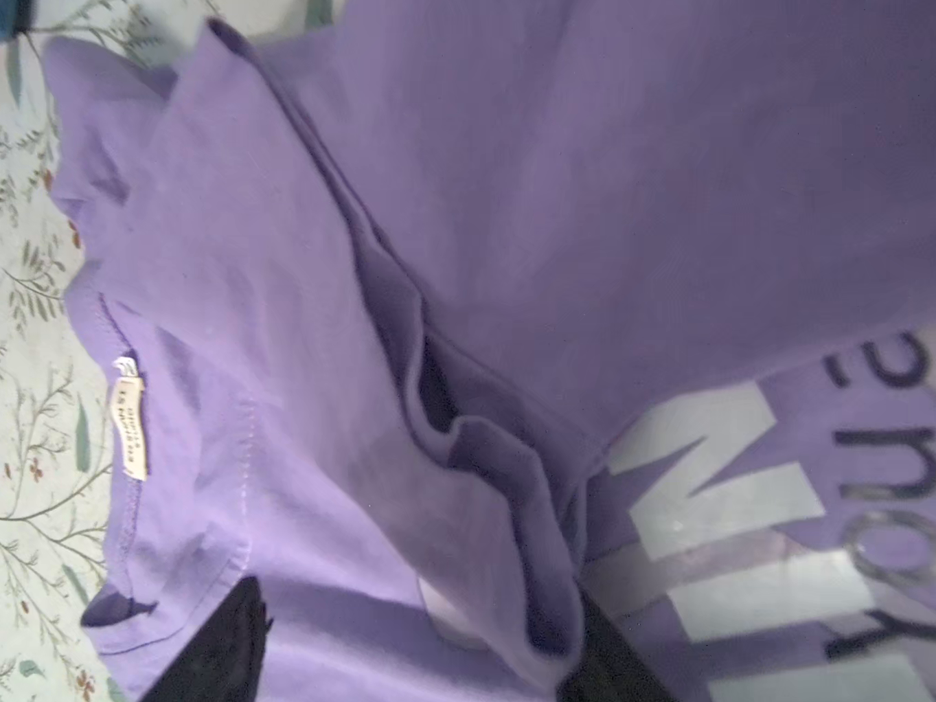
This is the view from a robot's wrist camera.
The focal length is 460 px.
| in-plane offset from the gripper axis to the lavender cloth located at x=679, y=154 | Right 5.3 cm / up 7.8 cm |
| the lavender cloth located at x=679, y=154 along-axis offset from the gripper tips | 3.0 cm |
